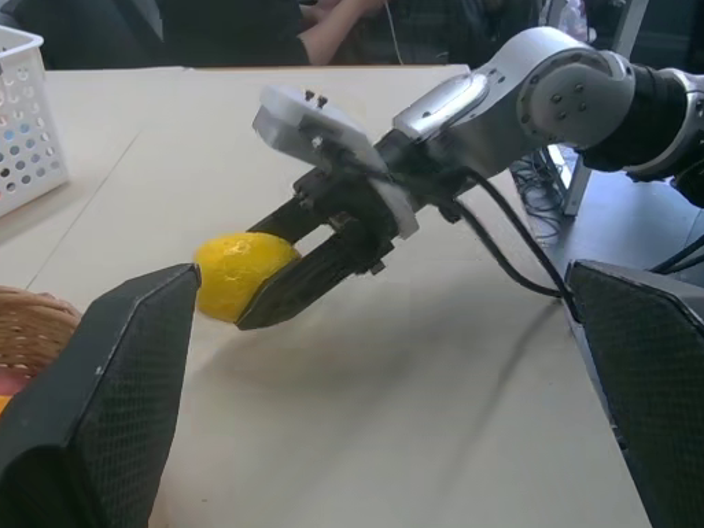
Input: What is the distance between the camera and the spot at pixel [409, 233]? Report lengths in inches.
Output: Around 12.4 inches.
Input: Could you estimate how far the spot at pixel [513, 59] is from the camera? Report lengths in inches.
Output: Around 12.5 inches.
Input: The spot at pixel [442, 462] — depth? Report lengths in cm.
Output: Around 30.2 centimeters.
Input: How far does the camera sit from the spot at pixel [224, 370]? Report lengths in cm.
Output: Around 34.0 centimeters.
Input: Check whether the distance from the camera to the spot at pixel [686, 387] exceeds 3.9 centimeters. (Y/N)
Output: Y.
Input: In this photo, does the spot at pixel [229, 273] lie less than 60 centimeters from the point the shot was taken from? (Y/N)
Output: Y.
